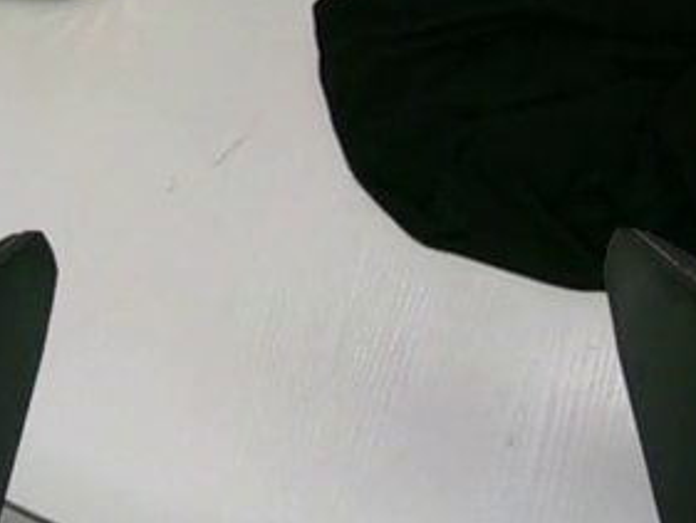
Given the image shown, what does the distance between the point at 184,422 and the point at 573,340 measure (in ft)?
0.719

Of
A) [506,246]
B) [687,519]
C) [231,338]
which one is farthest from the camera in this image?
[231,338]

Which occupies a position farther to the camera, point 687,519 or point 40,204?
point 40,204

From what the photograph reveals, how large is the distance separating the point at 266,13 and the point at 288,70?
4.2cm

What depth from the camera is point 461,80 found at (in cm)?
51.6

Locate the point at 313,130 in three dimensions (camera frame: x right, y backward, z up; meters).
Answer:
(-0.020, -0.553, 0.076)

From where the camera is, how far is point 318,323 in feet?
1.746

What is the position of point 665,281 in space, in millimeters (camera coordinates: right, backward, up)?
(42, -129, -2)

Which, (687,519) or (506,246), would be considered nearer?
(687,519)

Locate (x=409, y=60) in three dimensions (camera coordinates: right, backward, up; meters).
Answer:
(0.034, -0.531, 0.112)

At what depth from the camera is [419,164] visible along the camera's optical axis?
0.518 meters

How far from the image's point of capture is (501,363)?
0.493 metres

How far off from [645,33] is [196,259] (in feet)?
0.914

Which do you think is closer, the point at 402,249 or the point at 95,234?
the point at 402,249

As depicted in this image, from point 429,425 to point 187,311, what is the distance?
15.7 centimetres

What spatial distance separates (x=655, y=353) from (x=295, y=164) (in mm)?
432

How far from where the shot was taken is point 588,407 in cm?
47.6

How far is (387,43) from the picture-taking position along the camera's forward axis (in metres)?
0.538

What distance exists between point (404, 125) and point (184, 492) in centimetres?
23.4

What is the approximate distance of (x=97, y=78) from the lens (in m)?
0.617

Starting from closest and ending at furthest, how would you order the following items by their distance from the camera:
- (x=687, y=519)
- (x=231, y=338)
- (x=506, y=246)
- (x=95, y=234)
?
(x=687, y=519)
(x=506, y=246)
(x=231, y=338)
(x=95, y=234)

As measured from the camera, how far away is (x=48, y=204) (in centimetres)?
61.4

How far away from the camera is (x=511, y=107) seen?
1.648 ft
